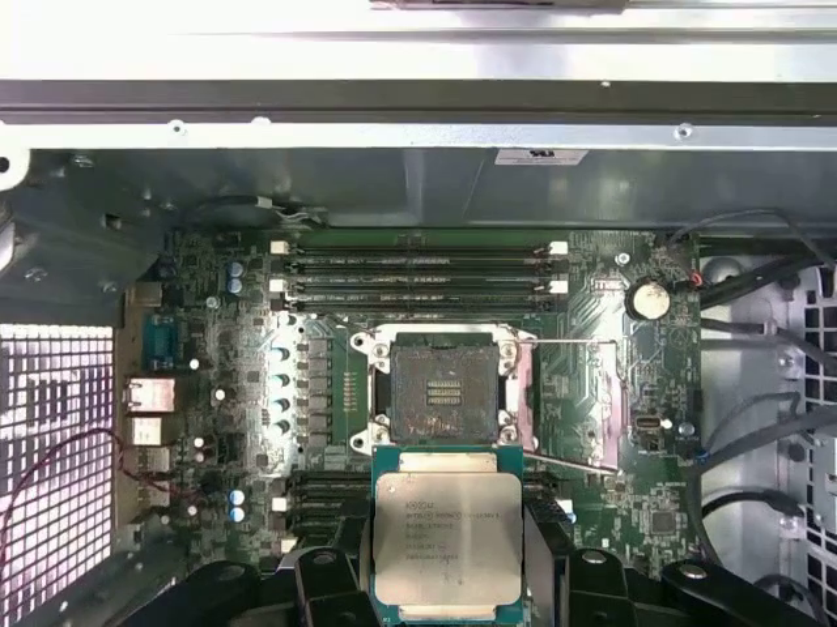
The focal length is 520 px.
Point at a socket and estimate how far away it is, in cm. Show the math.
Location: (444, 393)
Edge pixels: (392, 393), (497, 393)
Span in the image = 497 − 392 = 105 px
Real span ≈ 5.7 cm
Depth = focal length × real span / span in the image = 520 × 5.7 / 105 = 28.2 cm
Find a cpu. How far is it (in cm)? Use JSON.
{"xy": [447, 536], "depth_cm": 14.4}
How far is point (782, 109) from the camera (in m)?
0.139
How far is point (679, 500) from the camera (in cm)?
28.5
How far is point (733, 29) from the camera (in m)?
0.311
